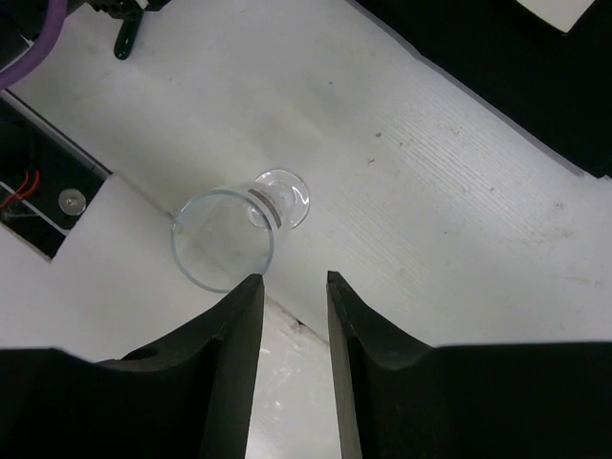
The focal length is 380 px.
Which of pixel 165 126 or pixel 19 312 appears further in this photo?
pixel 19 312

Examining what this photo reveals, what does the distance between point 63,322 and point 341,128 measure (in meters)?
0.381

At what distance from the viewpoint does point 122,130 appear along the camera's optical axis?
1.284ft

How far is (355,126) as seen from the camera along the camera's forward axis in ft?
1.246

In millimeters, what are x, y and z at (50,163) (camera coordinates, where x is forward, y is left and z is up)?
(395, 272, 72)

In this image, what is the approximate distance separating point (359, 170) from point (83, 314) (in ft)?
1.140

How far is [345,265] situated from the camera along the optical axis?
405 mm

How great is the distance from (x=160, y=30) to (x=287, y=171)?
188 mm

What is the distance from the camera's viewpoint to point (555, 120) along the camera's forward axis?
0.356 metres

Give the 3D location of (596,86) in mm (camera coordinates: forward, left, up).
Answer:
(351, -271, 137)

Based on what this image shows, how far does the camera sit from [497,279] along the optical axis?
0.400m

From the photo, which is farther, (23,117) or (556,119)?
(23,117)

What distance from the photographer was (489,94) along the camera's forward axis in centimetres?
35.7

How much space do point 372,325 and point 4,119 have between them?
445mm

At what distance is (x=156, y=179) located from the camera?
39.9 centimetres

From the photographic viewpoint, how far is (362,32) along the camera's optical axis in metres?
0.364

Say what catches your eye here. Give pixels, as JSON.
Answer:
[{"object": "glass", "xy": [227, 242]}]

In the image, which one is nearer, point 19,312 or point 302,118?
point 302,118
